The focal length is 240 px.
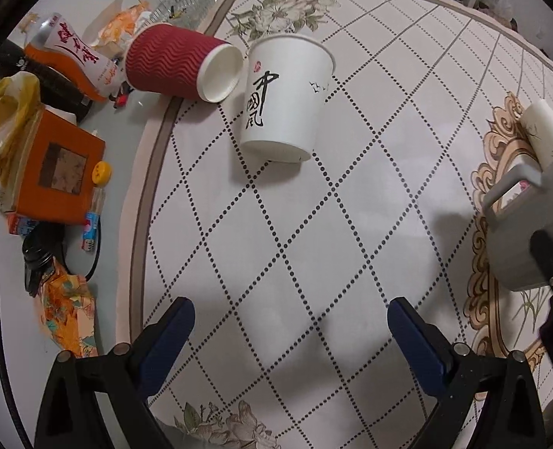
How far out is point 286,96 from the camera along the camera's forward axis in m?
0.140

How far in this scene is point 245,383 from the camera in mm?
173

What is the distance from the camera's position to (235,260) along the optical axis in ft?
0.620

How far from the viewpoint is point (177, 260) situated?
19.9cm

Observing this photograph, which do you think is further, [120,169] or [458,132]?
[120,169]

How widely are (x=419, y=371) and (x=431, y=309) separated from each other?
11.1cm

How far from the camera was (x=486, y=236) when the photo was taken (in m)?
0.150

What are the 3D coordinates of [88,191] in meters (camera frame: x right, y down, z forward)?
(-0.239, -0.043, 0.228)

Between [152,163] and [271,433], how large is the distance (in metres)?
0.295

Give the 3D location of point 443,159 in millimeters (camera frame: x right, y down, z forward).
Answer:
(147, -59, 167)

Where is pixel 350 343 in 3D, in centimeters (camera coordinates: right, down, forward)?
(5.7, 9.3, 16.3)

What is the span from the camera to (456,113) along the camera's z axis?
168 millimetres

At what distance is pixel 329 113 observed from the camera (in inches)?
7.53

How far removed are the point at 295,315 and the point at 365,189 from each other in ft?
0.372

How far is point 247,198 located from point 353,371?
169 mm

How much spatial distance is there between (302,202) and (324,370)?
13.8 centimetres

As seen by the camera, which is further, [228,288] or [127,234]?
[127,234]

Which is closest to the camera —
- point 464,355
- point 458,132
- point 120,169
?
point 464,355

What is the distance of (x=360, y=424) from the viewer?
5.82 inches

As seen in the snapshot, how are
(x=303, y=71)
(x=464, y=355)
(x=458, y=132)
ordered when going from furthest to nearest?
1. (x=458, y=132)
2. (x=303, y=71)
3. (x=464, y=355)

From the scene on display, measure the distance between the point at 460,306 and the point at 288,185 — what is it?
183mm

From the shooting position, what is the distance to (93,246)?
0.742ft

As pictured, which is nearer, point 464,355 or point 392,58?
point 464,355
